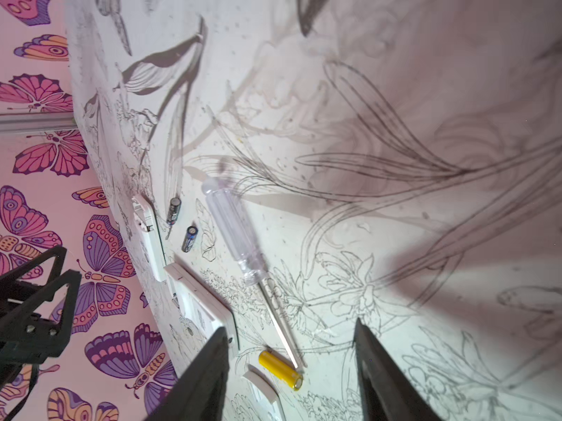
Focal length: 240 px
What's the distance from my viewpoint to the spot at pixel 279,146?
126mm

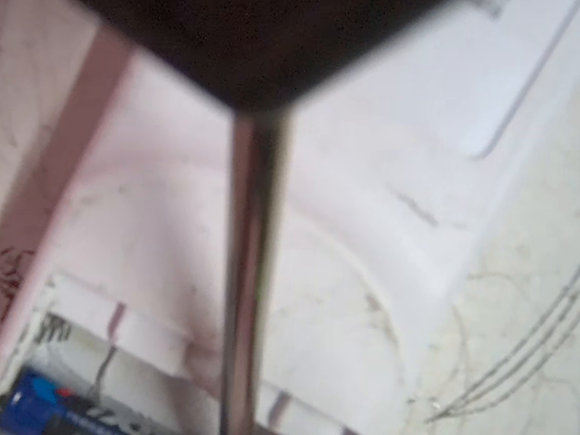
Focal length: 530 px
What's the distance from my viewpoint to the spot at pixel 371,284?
75mm

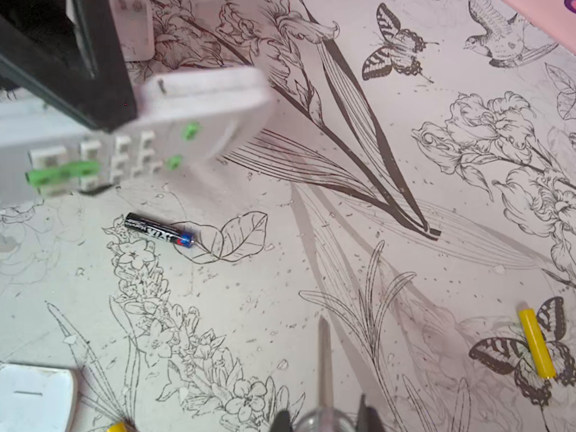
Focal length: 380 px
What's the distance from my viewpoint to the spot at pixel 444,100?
333mm

